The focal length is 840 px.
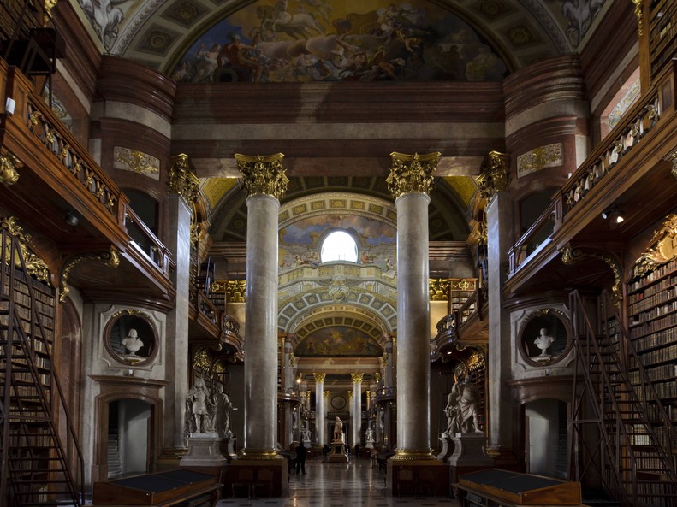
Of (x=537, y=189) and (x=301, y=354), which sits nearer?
(x=537, y=189)

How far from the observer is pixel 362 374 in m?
52.1

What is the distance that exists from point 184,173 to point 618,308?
33.2 feet

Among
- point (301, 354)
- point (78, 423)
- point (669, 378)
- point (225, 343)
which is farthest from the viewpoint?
point (301, 354)

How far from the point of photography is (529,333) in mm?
17598

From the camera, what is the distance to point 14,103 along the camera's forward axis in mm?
8879

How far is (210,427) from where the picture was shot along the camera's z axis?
17.4 meters

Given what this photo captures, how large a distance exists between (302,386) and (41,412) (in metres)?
43.7

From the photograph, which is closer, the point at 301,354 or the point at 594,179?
the point at 594,179

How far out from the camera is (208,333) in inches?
892

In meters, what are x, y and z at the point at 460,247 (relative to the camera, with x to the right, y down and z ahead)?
(4.15, -0.20, 28.55)

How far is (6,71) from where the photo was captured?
8.89 meters

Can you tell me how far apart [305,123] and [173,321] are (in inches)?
206

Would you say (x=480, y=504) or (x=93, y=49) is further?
(x=93, y=49)

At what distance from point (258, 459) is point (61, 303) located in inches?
216

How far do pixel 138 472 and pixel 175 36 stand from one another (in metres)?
9.88

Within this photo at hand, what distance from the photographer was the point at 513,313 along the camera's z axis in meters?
17.4

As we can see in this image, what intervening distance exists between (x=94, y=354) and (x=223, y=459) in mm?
3233

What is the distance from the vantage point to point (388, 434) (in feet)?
138

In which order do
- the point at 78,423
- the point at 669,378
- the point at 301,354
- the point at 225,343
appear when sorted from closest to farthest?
the point at 669,378 < the point at 78,423 < the point at 225,343 < the point at 301,354

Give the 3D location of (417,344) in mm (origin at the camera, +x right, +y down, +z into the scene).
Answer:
(1653, 1922, 17674)

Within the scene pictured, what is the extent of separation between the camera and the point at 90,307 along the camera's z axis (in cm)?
1664

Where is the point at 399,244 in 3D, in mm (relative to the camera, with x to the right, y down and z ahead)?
(1334, -188, 18486)
